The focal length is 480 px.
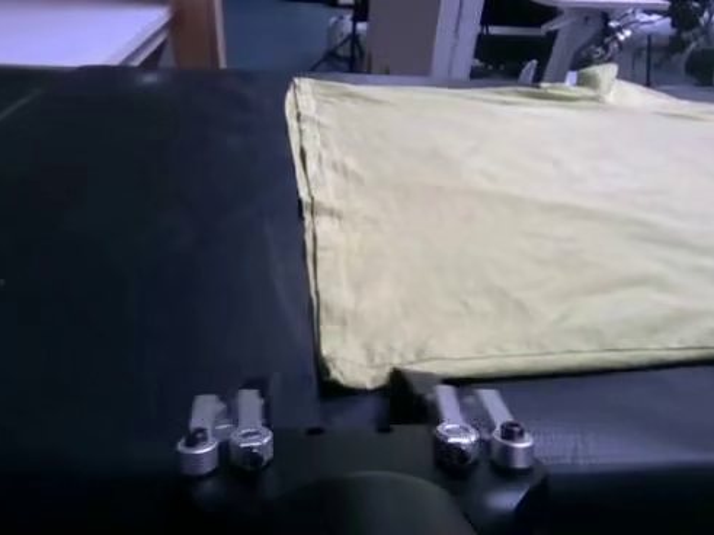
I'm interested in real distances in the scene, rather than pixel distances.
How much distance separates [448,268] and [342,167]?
0.155 metres

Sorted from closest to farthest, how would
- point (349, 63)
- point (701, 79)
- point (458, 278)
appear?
point (458, 278) < point (701, 79) < point (349, 63)

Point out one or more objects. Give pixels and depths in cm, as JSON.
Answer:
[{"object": "T-shirt", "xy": [538, 233], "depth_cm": 36.0}]

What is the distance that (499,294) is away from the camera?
0.984ft

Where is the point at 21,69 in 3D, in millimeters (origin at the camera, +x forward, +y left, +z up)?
(585, 435, 257)

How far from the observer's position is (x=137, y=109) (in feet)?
1.649

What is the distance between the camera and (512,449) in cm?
15.8

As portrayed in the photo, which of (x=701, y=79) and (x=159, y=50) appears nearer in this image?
(x=159, y=50)

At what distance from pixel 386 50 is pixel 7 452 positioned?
163.8cm

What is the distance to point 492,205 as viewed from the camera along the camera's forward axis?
38.8 centimetres

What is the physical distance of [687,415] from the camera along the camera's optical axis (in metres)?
0.239

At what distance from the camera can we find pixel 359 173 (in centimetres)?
41.5

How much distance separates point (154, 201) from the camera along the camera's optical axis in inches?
14.17

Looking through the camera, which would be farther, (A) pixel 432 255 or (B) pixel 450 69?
(B) pixel 450 69

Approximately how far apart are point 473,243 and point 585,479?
0.174 metres

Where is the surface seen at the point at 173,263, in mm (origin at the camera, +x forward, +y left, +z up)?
(301, 118, 2)

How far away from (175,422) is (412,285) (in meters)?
0.158

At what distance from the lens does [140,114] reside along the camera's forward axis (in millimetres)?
493
